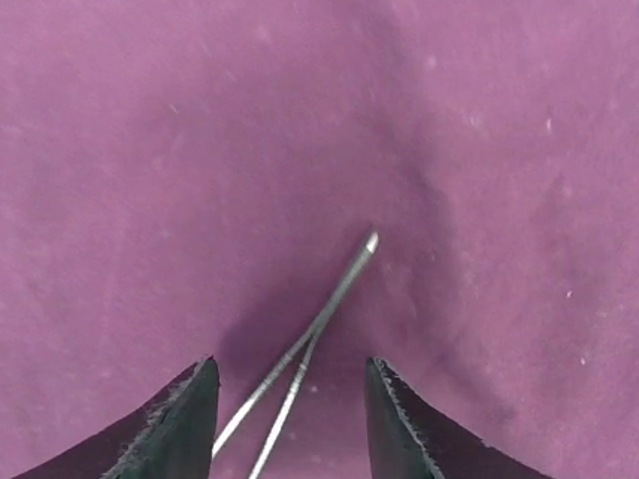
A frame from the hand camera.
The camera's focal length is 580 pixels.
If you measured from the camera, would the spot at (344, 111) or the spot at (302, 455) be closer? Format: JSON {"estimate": "spot at (344, 111)"}
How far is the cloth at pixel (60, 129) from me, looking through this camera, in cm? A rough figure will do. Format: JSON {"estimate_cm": 14}
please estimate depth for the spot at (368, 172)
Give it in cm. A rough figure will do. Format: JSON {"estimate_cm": 14}
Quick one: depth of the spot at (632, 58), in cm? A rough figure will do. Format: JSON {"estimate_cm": 12}
